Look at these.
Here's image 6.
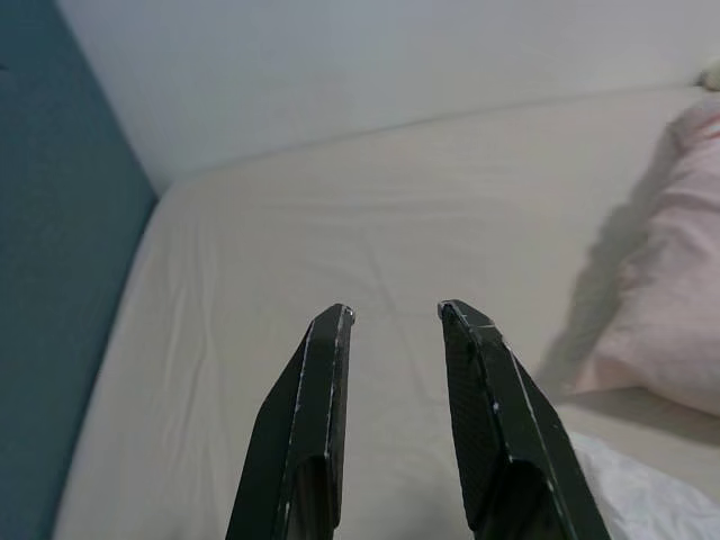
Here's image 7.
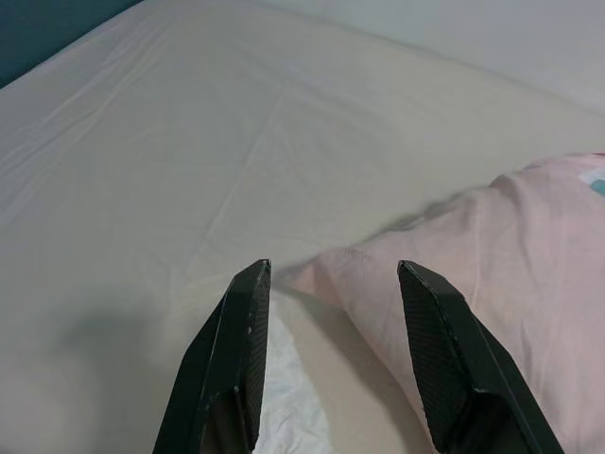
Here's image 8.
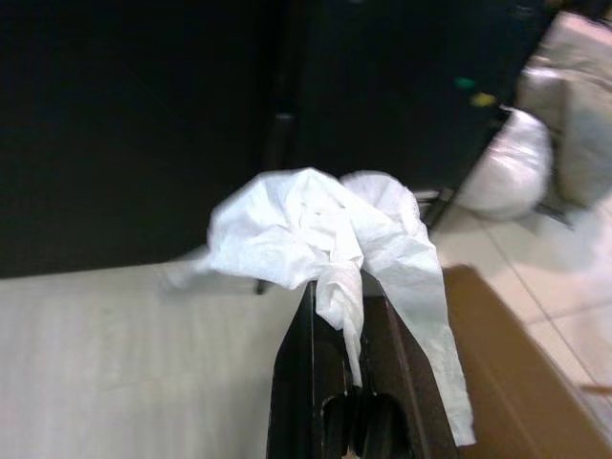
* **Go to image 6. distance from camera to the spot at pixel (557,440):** 2.7 inches.
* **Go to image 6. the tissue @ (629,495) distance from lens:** 14.8 inches.
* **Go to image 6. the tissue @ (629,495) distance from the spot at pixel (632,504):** 0.3 inches.
